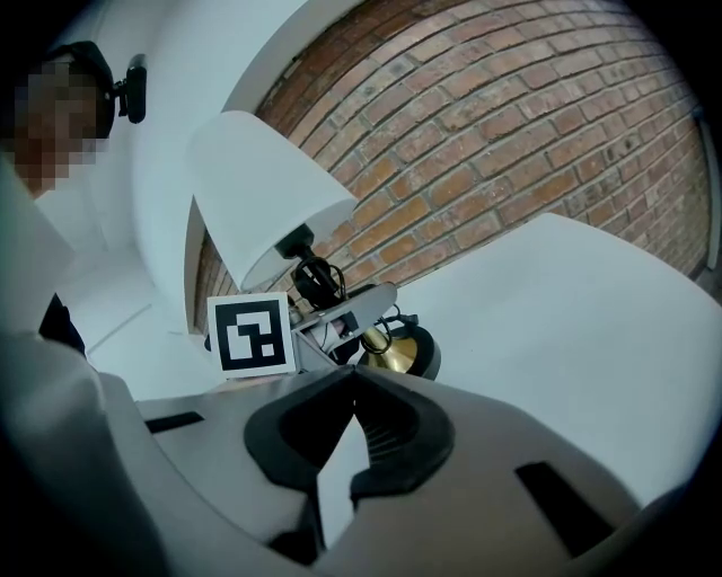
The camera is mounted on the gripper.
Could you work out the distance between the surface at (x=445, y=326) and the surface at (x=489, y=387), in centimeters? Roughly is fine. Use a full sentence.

The direct distance between the surface at (x=445, y=326) and the surface at (x=489, y=387) works out to 12 cm.

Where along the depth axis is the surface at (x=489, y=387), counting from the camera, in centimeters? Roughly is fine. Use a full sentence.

Along the camera's viewing axis, the surface at (x=489, y=387) is 13 cm out.

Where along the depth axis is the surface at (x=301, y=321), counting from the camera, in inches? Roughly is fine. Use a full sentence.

The distance between the lens and the surface at (x=301, y=321) is 6 in.

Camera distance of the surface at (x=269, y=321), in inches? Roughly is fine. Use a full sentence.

The depth of the surface at (x=269, y=321) is 5 in.

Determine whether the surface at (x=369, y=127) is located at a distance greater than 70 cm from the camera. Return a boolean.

False

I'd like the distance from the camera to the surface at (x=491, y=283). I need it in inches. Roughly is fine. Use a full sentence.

Measured from the camera, the surface at (x=491, y=283) is 10 in away.

